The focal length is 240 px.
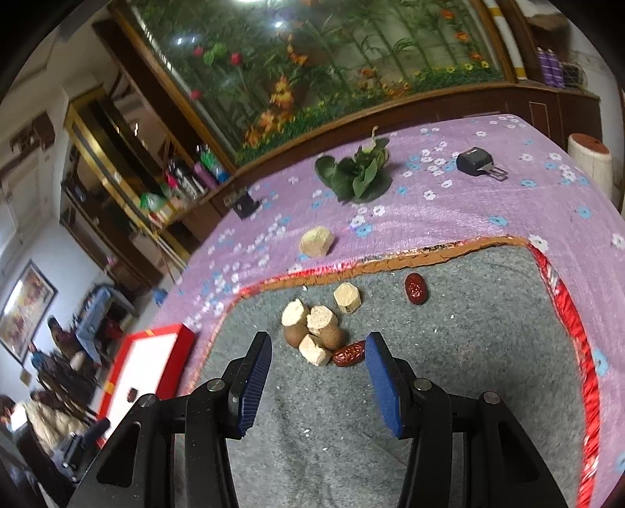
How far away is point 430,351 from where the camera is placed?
168mm

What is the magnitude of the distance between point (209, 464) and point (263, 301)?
268 millimetres

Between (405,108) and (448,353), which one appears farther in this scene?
(405,108)

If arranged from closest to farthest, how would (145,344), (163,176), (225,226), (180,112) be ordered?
1. (145,344)
2. (225,226)
3. (180,112)
4. (163,176)

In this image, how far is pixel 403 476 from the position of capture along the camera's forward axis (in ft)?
0.370

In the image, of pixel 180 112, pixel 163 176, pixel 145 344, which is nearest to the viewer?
pixel 145 344

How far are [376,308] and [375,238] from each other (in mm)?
105

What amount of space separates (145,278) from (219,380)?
409.8 cm

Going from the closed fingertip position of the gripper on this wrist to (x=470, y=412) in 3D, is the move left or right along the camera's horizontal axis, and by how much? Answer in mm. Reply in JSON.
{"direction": "right", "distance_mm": 53}

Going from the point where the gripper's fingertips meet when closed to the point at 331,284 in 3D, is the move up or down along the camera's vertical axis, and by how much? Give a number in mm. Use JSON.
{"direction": "up", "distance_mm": 30}

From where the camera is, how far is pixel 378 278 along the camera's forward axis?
23.9 centimetres

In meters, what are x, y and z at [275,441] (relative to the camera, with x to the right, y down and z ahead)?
(-0.034, 0.142, 0.173)

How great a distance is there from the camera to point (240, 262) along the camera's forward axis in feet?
1.449

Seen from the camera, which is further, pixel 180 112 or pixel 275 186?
pixel 180 112

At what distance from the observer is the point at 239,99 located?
3.665 feet

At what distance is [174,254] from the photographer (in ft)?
6.908

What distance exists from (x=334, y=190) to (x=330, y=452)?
1.167 feet

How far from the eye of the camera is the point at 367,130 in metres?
1.073

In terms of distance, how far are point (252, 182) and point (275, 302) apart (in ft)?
4.638

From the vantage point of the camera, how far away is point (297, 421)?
7.09 inches

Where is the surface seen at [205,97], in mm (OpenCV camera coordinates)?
(-705, -1170, 1108)

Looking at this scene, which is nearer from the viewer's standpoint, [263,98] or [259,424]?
[259,424]

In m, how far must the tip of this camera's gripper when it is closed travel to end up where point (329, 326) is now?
0.081

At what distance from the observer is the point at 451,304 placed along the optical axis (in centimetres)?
18.2

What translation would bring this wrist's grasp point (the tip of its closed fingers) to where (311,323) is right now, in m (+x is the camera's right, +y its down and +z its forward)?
(-0.004, 0.007, 0.096)

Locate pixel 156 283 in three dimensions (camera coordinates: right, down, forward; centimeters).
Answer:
(-256.7, 8.6, 332.6)

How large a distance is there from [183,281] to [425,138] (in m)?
0.658
